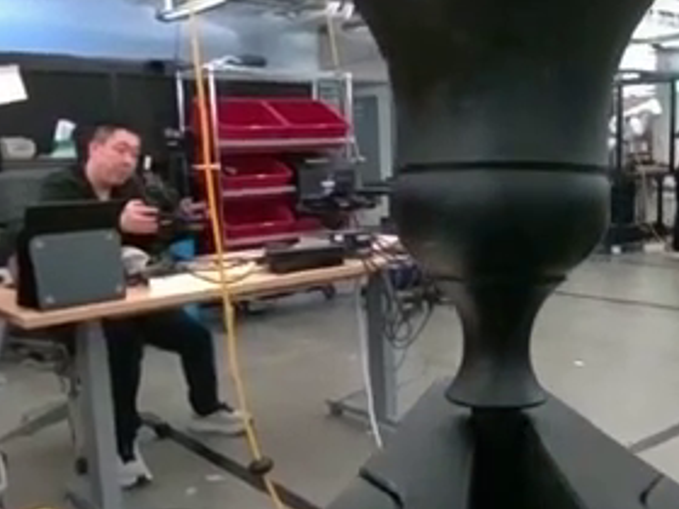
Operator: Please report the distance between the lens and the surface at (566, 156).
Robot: Around 0.09 m
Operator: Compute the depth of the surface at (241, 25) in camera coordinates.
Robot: Around 5.52 m
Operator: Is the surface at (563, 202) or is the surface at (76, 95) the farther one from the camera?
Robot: The surface at (76, 95)
